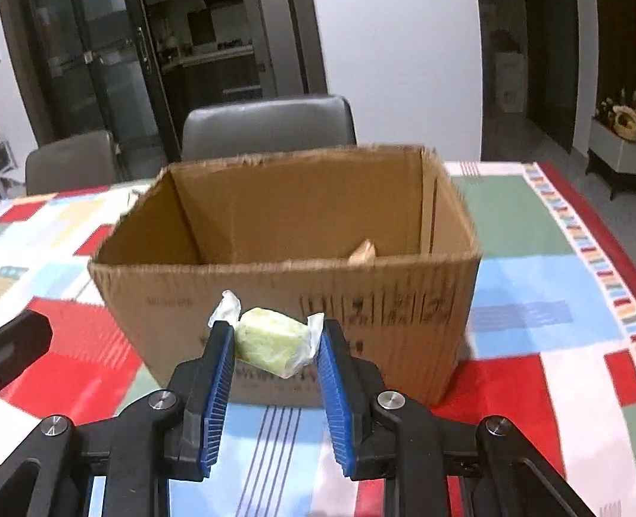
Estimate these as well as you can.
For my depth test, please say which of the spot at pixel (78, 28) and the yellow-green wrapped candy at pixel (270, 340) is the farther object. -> The spot at pixel (78, 28)
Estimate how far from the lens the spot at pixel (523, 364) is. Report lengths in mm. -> 277 millimetres
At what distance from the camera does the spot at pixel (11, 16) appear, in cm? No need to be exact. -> 105 centimetres
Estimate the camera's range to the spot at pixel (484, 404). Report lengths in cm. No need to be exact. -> 26 centimetres
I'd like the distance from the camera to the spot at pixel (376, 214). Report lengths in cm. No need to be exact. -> 32 centimetres
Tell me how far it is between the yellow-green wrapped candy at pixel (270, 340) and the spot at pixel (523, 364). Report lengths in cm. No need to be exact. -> 26 centimetres
